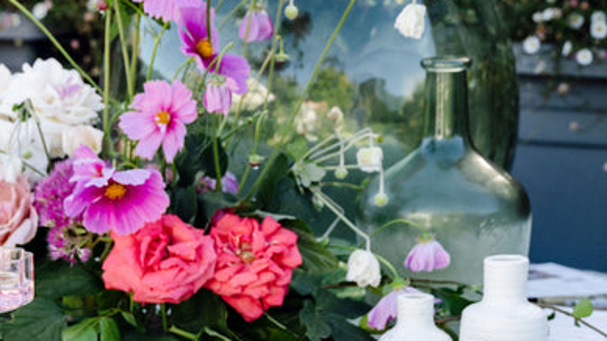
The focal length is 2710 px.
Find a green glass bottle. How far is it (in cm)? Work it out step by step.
Pixel: (446, 188)
Endpoints: (435, 58), (456, 279)
Size in pixels = √((456 - 435)² + (279 - 58)²) = 222 px
Actual size ≈ 19.4 cm
Distance = focal length · actual size / size in pixels = 2710 · 19.4 / 222 = 236.8 cm
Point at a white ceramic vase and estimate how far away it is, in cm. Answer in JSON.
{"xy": [506, 330], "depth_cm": 218.8}
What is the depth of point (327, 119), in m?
2.457
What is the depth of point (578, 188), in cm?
416.7
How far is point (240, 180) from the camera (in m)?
2.346
